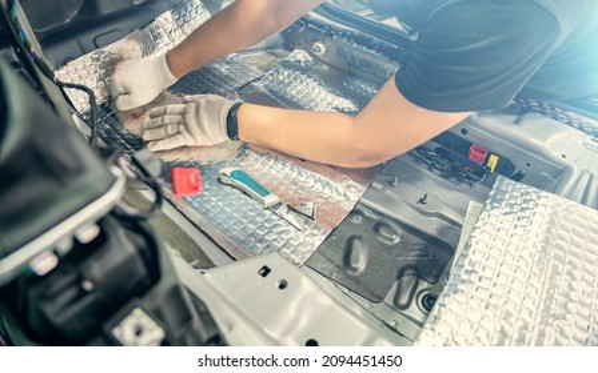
the white work glove @ (188, 123) breadth	9.0 centimetres
the black wristwatch breadth	2.0 centimetres
